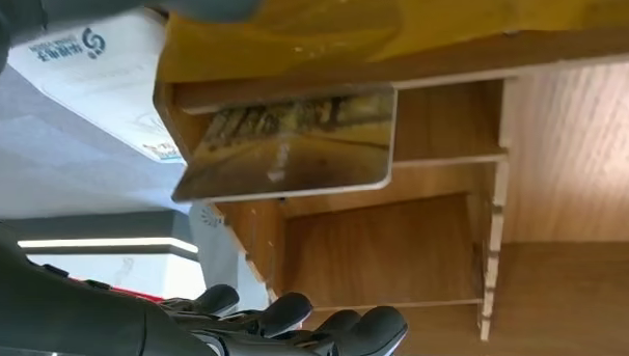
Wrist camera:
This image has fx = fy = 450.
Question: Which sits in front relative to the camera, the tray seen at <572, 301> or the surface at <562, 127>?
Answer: surface at <562, 127>

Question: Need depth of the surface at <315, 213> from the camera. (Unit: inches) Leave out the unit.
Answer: 9.7

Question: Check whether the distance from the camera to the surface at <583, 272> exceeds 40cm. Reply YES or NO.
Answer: NO

